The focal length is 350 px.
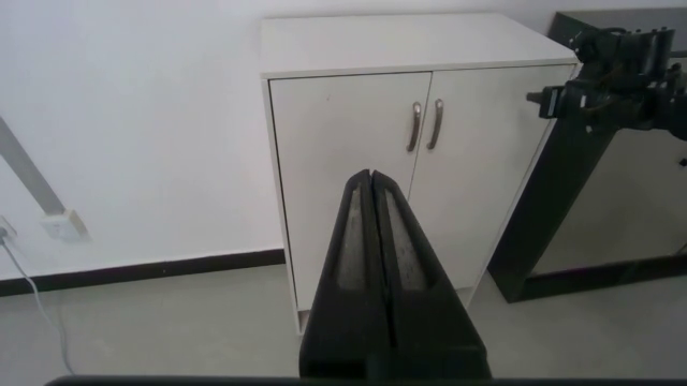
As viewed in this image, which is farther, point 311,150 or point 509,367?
point 509,367

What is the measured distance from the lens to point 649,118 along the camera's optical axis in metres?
0.450

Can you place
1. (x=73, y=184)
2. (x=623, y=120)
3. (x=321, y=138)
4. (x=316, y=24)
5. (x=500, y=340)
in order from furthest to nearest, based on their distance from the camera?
(x=500, y=340)
(x=73, y=184)
(x=316, y=24)
(x=321, y=138)
(x=623, y=120)

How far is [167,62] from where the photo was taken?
815mm

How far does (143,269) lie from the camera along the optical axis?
1.228 meters

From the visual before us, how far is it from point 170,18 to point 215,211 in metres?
0.572

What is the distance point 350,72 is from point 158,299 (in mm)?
1072

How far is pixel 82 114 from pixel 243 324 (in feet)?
2.499

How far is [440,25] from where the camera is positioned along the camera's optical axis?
2.511 feet

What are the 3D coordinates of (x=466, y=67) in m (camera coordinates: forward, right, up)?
(0.604, 0.214, 0.226)

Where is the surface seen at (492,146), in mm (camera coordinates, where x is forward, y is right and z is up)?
(737, 315, 108)

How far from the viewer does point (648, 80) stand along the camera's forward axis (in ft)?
1.451

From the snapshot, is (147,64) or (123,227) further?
(123,227)

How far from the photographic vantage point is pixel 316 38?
67.5 cm

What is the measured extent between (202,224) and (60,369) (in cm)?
56.9

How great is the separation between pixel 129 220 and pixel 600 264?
154.5 centimetres

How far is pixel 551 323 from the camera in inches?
47.38

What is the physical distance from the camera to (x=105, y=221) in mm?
1078

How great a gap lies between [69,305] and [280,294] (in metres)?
0.713

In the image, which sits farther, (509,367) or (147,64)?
(509,367)

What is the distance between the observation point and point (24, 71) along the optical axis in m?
0.776

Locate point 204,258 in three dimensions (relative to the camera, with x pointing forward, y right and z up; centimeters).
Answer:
(124.7, -49.1, -21.8)

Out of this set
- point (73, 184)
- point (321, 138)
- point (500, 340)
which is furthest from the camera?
point (500, 340)
